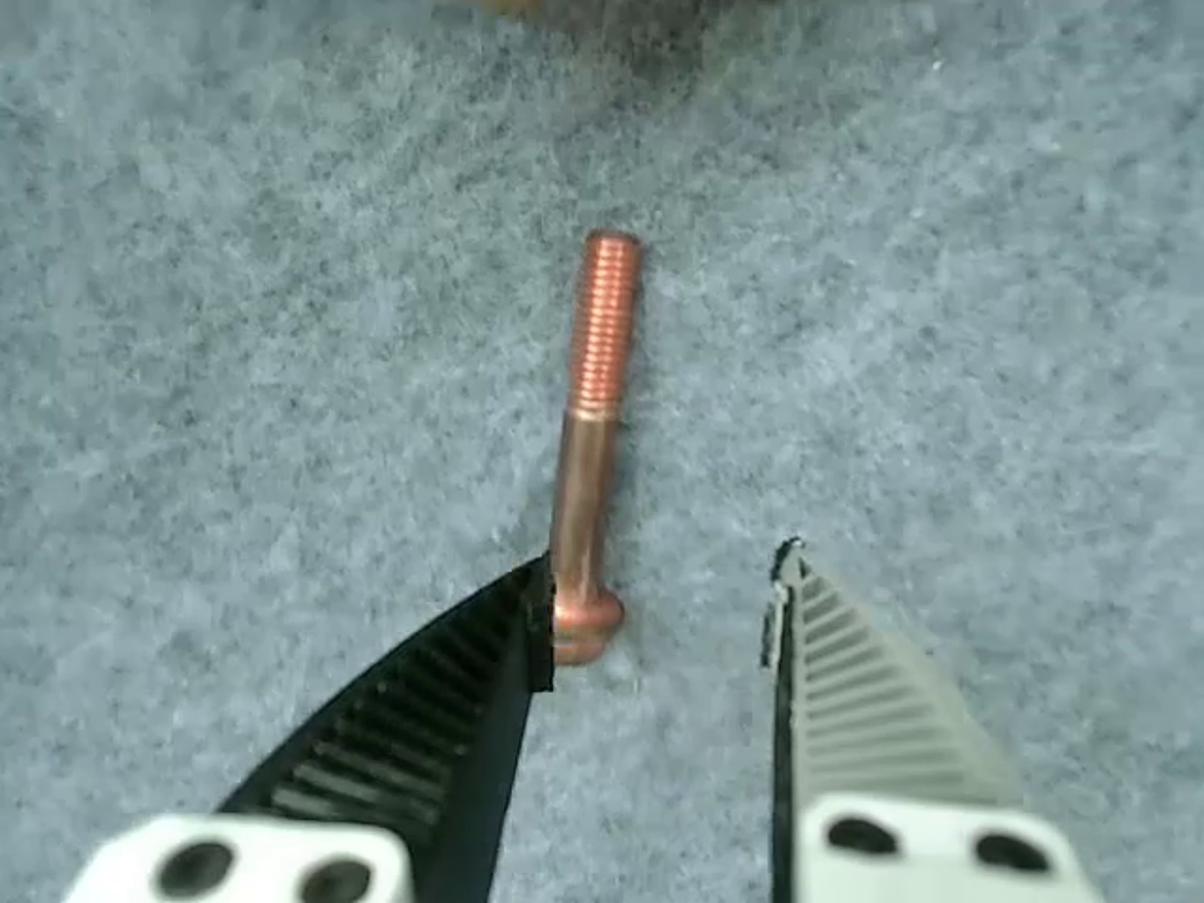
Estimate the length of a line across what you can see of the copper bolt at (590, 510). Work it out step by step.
Real size ~ 7.5 cm
Edge pixels: (582, 662), (605, 232)
Apparent size = sqrt((605 - 582)**2 + (662 - 232)**2) = 431 px
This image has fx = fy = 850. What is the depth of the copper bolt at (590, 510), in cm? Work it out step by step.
Depth = focal length * real size / apparent size = 850 * 7.5 / 431 = 14.8 cm
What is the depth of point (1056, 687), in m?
0.165
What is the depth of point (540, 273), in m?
0.143
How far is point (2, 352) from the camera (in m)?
0.155
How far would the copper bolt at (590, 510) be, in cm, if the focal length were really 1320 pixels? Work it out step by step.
Depth = focal length * real size / apparent size = 1320 * 7.5 / 431 = 23.0 cm
